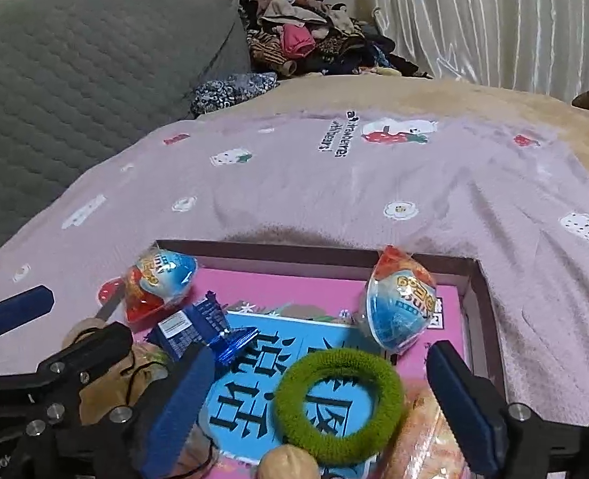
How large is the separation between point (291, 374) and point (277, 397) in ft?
0.06

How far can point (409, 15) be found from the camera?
1729 mm

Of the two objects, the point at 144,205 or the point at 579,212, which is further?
the point at 144,205

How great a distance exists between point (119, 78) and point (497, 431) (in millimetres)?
1034

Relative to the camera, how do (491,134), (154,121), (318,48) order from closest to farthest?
(491,134) → (154,121) → (318,48)

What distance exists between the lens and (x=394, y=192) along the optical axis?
367 millimetres

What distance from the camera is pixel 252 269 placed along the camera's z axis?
29.7 cm

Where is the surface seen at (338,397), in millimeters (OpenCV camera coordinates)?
(26, 100, 190)

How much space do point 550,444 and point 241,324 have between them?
0.749 feet

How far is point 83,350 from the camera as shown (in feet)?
0.37

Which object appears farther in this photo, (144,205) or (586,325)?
(144,205)

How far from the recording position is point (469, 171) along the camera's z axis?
15.36 inches

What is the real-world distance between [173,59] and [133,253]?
2.991ft

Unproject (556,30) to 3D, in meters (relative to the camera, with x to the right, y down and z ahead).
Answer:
(1.831, -1.572, 1.427)

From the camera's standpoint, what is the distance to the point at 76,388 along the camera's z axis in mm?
98

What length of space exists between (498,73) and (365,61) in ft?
3.62

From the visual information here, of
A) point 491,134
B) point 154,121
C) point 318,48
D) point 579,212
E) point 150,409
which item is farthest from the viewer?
point 318,48

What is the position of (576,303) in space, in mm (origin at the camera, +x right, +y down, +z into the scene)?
(239, 52, 198)

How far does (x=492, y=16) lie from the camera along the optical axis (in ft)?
5.10

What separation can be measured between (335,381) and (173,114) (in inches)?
40.41

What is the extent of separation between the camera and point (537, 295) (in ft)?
0.71

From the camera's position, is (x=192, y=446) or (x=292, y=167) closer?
(x=192, y=446)

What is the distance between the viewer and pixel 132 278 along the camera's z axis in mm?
248
